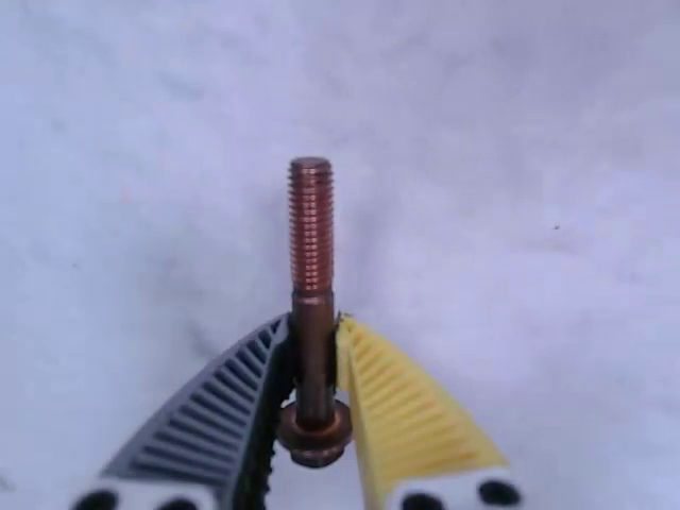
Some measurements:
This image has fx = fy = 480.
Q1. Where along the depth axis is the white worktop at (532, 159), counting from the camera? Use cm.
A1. 11.5 cm

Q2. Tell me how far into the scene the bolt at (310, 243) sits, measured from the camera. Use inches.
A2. 4.3 in

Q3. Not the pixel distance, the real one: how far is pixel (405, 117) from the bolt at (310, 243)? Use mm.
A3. 38 mm

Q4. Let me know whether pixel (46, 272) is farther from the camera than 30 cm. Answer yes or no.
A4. no

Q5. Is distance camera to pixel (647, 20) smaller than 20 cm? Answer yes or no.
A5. yes

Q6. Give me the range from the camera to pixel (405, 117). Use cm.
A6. 11.6 cm

